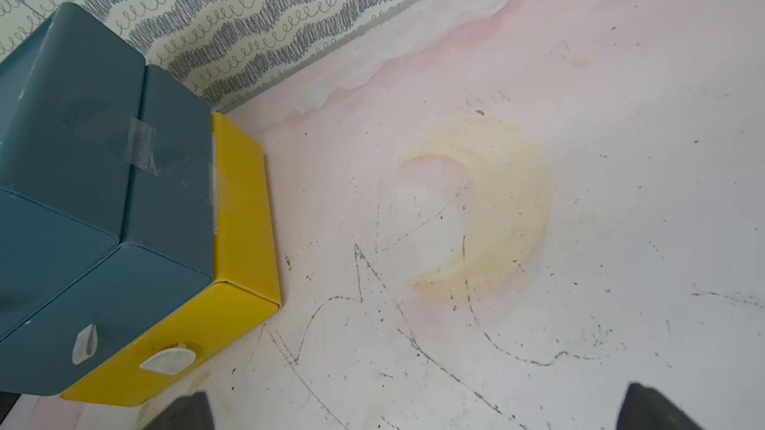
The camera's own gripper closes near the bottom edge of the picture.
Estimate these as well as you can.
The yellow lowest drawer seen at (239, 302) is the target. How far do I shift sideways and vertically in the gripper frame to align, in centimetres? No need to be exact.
left by 14cm, down by 17cm
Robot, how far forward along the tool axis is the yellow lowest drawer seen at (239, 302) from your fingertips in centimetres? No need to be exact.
21cm
